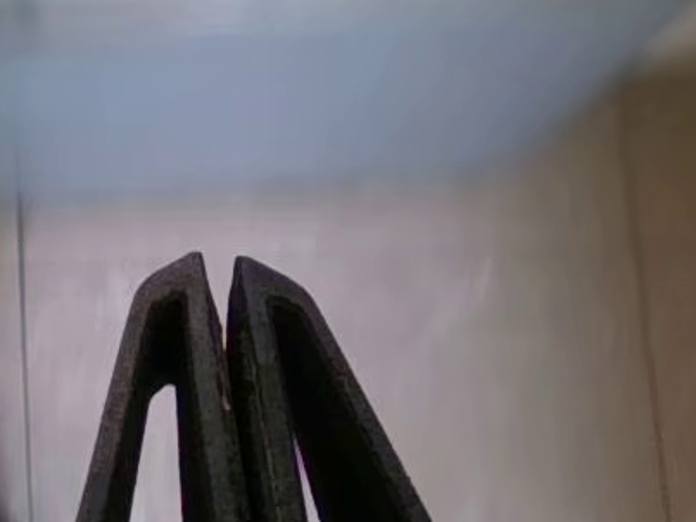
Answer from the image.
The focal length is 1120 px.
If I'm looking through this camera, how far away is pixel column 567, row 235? 116.5 cm
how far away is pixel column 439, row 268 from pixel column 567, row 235 13.2 cm
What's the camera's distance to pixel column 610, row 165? 118.6 cm
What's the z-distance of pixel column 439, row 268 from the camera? 113.8 cm
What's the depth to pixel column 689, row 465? 114.4 cm
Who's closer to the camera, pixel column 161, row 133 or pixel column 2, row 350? pixel column 161, row 133
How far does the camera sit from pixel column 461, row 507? 109.5 cm
